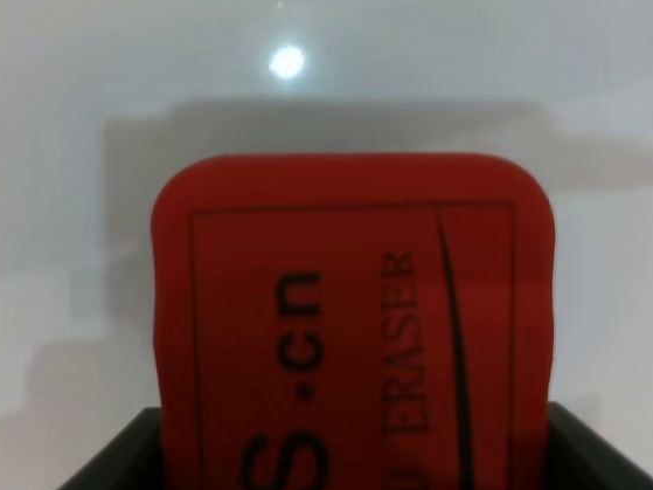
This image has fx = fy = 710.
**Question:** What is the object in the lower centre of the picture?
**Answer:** It is a red board eraser with dark lettering on it.

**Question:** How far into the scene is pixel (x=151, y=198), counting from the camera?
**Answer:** approx. 13.7 cm

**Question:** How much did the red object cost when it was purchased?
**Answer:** The purchase price of the red object cannot be determined from the photo.

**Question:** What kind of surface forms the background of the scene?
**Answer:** A glossy, whitish-grey surface

